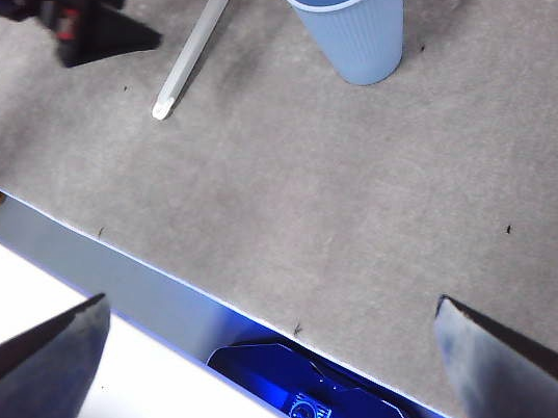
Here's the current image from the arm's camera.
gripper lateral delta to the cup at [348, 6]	4.6 cm right.
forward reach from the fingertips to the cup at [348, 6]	20.3 cm.
